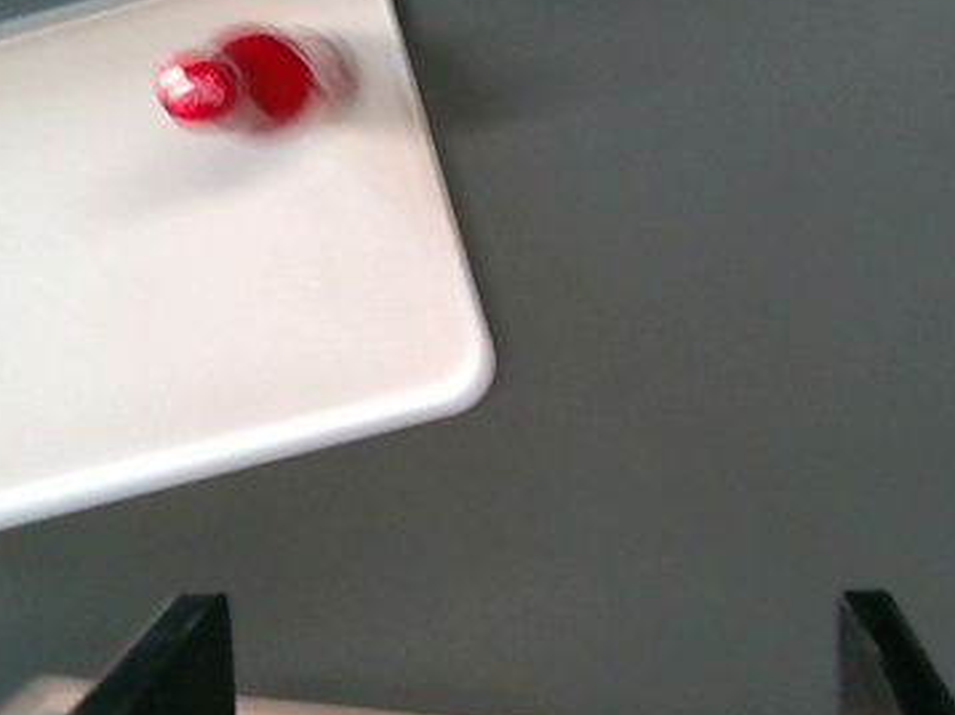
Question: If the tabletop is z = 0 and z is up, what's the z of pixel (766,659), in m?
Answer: 0.000 m

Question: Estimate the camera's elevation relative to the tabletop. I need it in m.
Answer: 0.580 m

